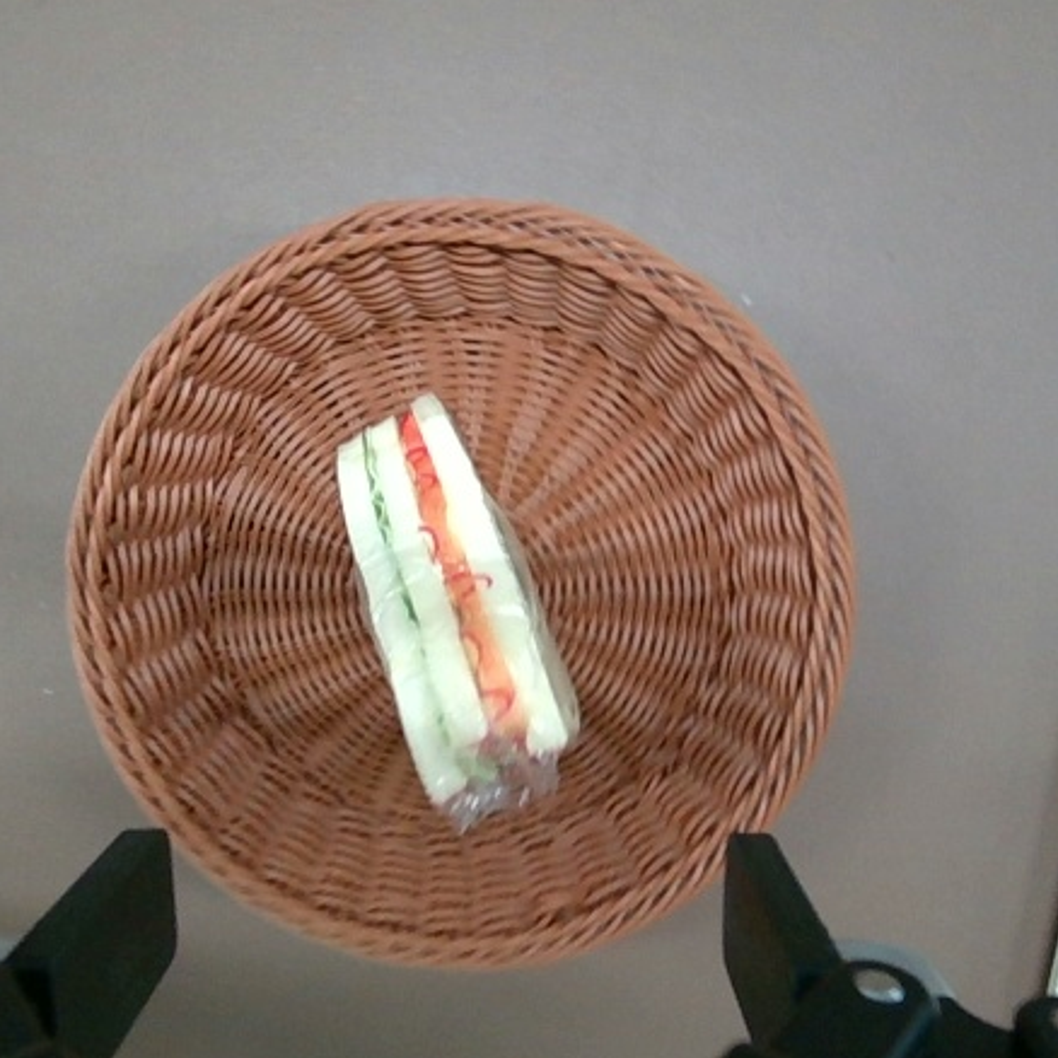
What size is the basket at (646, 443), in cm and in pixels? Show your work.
Actual span ≈ 28.8 cm
Edges: (71, 583), (851, 583)
Span in pixels = 851 − 71 = 780 px
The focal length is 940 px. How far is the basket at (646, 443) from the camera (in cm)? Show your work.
Depth = focal length × actual span ÷ span in pixels = 940 × 28.8 ÷ 780 = 34.7 cm
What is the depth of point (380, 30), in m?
0.37
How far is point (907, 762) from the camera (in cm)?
41.7
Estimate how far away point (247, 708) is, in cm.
40.0
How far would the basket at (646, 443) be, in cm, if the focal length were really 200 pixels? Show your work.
Depth = focal length × actual span ÷ span in pixels = 200 × 28.8 ÷ 780 = 7.4 cm
